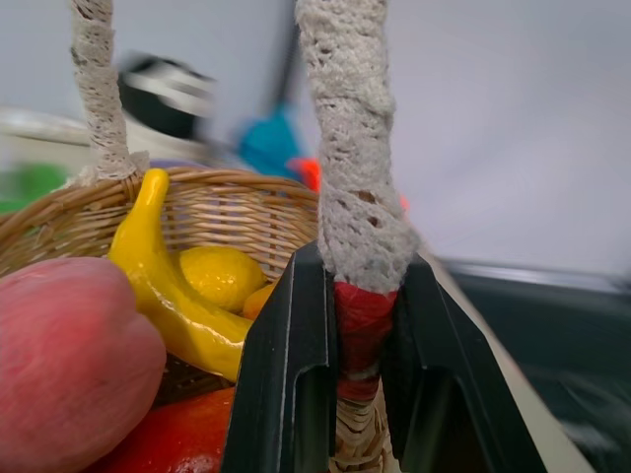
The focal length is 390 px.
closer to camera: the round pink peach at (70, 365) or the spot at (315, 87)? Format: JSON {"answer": "spot at (315, 87)"}
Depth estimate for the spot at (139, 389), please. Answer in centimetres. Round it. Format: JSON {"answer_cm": 12}
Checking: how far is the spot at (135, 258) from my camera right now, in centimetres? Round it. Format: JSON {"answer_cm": 18}
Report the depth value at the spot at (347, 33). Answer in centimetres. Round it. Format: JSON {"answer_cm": 6}
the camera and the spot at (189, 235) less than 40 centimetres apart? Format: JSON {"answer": true}
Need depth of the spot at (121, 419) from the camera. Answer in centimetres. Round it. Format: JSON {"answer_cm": 11}
